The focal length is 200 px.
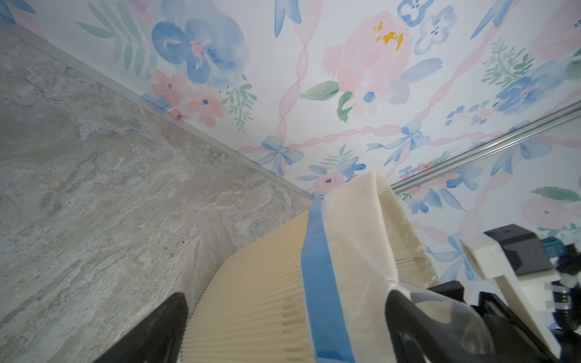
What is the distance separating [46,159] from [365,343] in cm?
38.2

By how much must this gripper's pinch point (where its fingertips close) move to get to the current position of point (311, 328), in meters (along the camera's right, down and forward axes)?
(0.017, 0.042, 0.045)

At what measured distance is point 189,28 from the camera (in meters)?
0.331

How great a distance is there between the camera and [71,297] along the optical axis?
218 millimetres

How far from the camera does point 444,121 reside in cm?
58.3

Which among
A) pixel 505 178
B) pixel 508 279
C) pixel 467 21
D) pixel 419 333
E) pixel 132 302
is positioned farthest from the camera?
pixel 505 178

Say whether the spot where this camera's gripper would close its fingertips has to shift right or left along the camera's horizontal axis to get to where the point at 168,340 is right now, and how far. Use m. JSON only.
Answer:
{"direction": "left", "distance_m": 0.046}

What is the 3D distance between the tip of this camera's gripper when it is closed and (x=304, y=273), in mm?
72

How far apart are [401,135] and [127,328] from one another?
2.347ft

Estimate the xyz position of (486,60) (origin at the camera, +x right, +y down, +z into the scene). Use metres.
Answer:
(0.445, -0.259, 0.451)

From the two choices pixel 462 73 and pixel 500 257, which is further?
pixel 462 73

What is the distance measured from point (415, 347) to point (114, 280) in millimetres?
318

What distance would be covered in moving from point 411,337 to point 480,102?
28.11 inches

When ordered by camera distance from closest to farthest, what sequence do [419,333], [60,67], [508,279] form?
1. [419,333]
2. [508,279]
3. [60,67]

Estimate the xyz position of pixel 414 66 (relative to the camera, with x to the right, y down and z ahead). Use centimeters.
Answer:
(27.6, -24.1, 43.9)

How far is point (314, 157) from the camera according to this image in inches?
25.16

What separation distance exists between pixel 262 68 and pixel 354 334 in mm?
416

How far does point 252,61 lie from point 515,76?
2.057 feet

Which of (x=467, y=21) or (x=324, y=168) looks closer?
(x=467, y=21)

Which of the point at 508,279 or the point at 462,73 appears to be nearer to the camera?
the point at 508,279

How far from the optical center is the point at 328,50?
39.1cm

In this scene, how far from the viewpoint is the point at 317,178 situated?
2.413 feet

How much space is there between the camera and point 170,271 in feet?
0.989

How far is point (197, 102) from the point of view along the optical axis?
0.436 m

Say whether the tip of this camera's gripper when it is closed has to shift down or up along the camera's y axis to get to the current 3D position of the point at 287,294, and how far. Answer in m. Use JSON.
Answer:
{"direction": "down", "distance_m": 0.049}

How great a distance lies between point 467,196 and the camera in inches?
27.19

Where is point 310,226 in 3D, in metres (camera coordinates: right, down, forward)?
(0.025, 0.040, 0.210)
